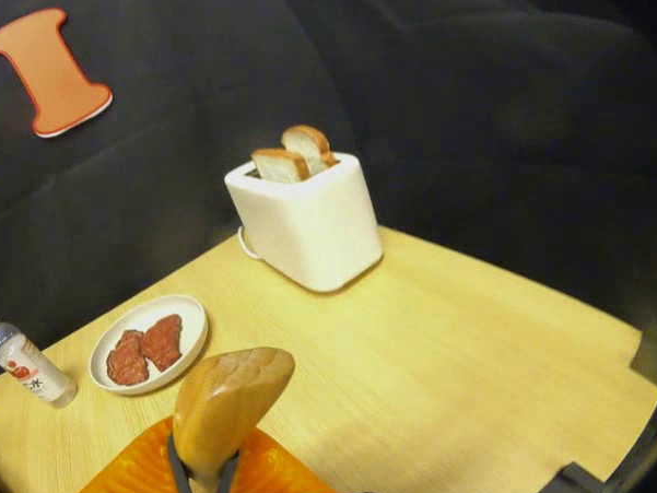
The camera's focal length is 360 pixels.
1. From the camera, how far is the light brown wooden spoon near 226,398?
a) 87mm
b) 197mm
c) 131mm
a
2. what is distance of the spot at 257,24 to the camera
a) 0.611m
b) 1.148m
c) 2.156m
a
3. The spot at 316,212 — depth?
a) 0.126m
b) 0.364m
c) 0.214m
b
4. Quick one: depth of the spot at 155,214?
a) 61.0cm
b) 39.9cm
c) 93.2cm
a
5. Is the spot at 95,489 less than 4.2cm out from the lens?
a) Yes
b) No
b
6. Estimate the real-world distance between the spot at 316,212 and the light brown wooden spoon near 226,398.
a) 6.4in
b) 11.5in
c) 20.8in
b
